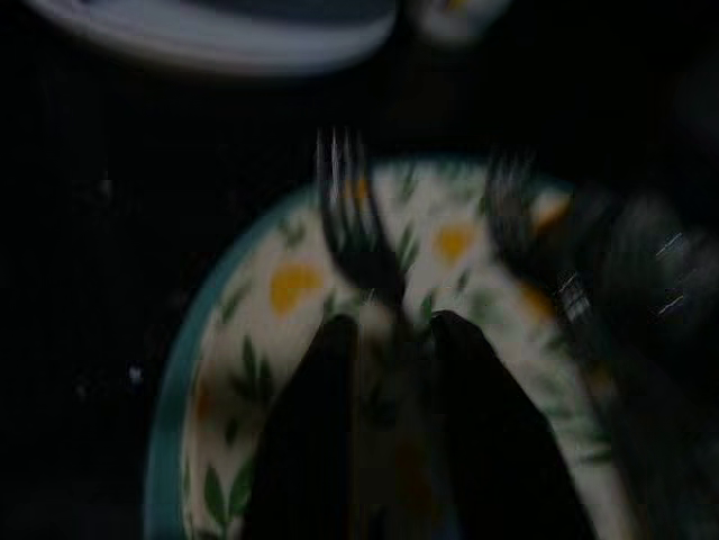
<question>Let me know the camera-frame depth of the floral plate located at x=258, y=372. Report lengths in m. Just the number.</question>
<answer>0.116</answer>
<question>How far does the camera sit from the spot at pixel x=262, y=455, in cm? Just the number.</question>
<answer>7.0</answer>
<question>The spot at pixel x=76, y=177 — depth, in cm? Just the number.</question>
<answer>17.2</answer>
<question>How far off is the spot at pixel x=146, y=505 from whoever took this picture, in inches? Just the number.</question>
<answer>3.9</answer>
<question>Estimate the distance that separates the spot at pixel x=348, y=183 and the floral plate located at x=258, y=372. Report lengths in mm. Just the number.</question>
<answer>77</answer>
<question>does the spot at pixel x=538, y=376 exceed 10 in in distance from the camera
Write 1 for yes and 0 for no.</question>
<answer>0</answer>
